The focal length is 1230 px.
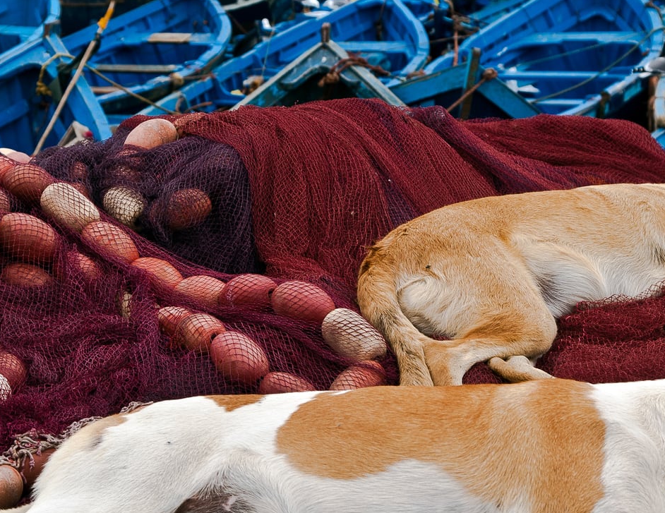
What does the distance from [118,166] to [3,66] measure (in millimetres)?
6826

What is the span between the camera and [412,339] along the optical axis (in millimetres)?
4889

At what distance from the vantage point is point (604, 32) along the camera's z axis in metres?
15.2

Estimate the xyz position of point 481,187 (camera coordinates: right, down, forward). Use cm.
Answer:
(81, -38, 664)

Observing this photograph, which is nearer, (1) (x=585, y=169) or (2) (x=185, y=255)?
(2) (x=185, y=255)

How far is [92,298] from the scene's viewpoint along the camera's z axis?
4.91 m

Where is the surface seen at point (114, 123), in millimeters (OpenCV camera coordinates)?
(-2213, -1353, 12691)

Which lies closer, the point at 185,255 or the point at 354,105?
the point at 185,255

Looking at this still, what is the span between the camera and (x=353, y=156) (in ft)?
20.5

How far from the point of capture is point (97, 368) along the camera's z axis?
174 inches

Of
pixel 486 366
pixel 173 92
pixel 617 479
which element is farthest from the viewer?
pixel 173 92

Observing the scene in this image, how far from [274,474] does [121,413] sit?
525mm

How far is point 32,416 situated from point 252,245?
6.03 ft

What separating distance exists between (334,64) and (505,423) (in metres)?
7.70

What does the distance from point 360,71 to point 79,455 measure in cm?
757

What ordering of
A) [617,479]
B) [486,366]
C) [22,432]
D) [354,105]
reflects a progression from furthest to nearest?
1. [354,105]
2. [486,366]
3. [22,432]
4. [617,479]

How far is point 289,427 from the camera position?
366cm

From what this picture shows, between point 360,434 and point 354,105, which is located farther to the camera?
point 354,105

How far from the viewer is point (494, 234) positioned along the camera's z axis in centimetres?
550

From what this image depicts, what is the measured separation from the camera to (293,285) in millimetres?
5026

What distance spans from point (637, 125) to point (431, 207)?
6.76 feet

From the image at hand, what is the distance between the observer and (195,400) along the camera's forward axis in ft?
12.5

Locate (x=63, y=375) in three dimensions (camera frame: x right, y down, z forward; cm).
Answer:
(-95, 42, 446)
